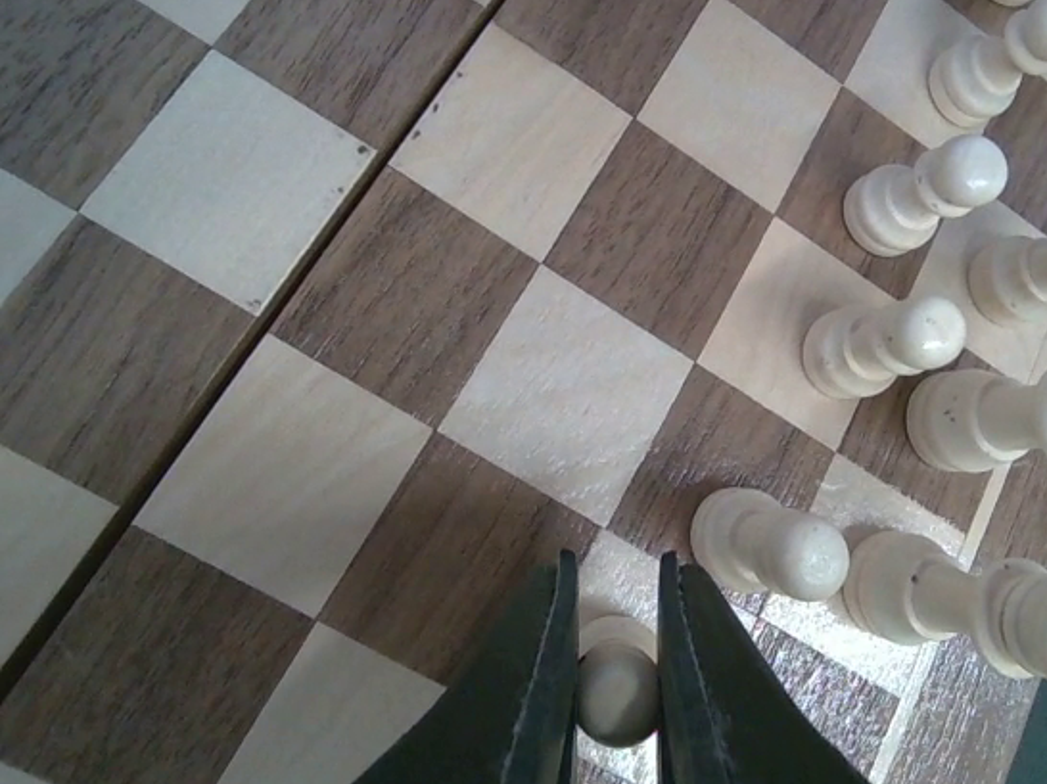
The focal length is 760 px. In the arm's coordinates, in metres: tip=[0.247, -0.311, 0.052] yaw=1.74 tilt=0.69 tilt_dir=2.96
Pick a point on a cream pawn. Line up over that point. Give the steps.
Cream pawn: pixel (620, 696)
Going straight down, the gripper lands at: (587, 587)
Gap right in the picture ≈ -0.003 m
Gap up in the picture ≈ -0.008 m
Picture right, in the arm's axes = (cos(yaw), sin(yaw)) = (cos(1.74), sin(1.74)) = (-0.168, 0.986)
Picture up, in the arm's axes = (-sin(yaw), cos(yaw)) = (-0.986, -0.168)
Move = gap right * picture right + gap up * picture up = -0.003 * (-0.168, 0.986) + (-0.008) * (-0.986, -0.168) = (0.008, -0.002) m
Goal = tip + move = (0.247, -0.311) + (0.008, -0.002) = (0.255, -0.313) m
Distance to move = sqrt(0.008^2 + (-0.002)^2) = 0.008 m
Lined up to begin with (within 0.02 m)? 0.008 < 0.02, so yes
